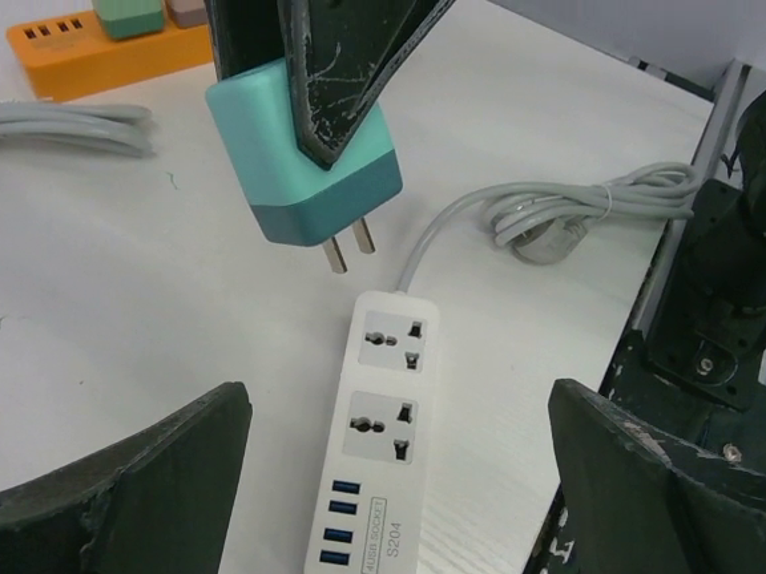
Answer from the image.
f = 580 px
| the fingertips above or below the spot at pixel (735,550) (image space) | Above. |
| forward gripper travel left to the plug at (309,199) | 0.04 metres. |
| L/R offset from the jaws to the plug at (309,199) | Left: 0.02 metres. |
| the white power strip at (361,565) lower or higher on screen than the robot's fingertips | Lower. |
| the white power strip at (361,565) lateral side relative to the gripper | Left. |
